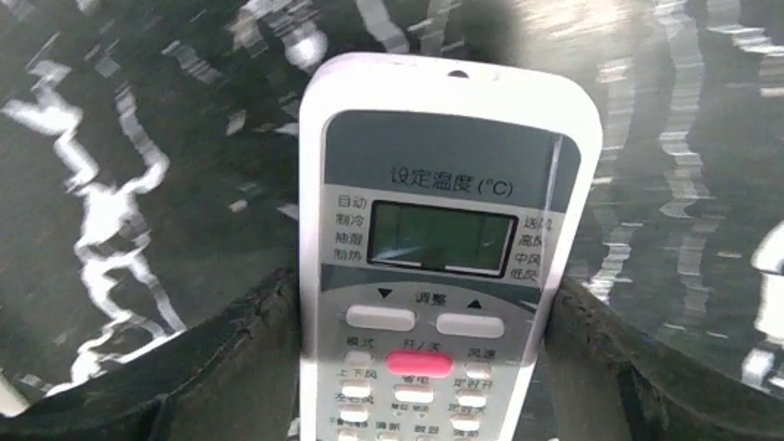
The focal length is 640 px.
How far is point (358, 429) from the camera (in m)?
0.151
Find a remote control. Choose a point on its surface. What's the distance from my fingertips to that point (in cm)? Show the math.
Where the fingertips would meet: pixel (423, 282), depth ≈ 14.9 cm
Remote control: pixel (448, 163), depth ≈ 11.3 cm
Ahead = object depth - fingertip depth = 11.3 - 14.9 = -3.6 cm
Right of the fingertips ≈ 0.5 cm
Down from the fingertips ≈ -2.5 cm
Distance = sqrt(ahead^2 + right^2 + down^2) = sqrt((-3.6)^2 + 0.5^2 + (-2.5)^2) = 4.4 cm
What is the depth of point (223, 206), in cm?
15.3
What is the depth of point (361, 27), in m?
0.133
